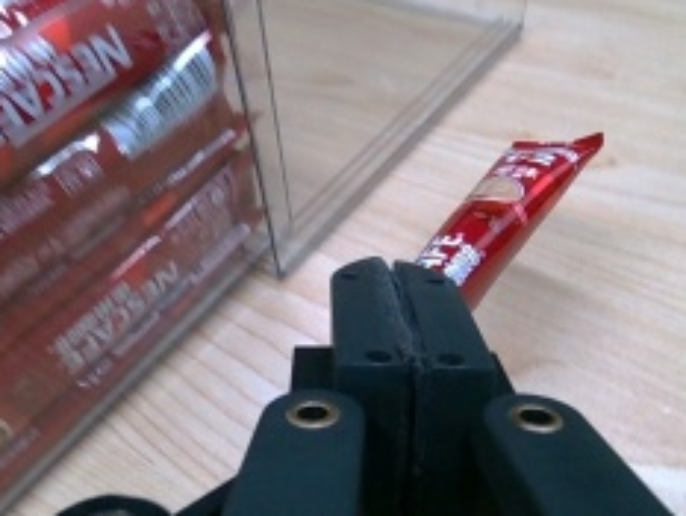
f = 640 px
nearest pick (point column 446, row 502, point column 7, row 314) ... point column 446, row 502
depth at point column 148, row 275 (centimetres) ... 16.5
camera depth of point column 151, row 390 (centimetres) ... 17.9
point column 446, row 502 distance from point column 425, row 293 (centimetres) ... 3.3
3D distance between point column 7, row 314 and point column 25, row 140 (centimetres) ... 3.8
point column 354, row 45 depth from viewpoint (centimetres) ... 30.9
point column 354, row 45–point column 151, row 390 distance (centimetres) ... 19.9
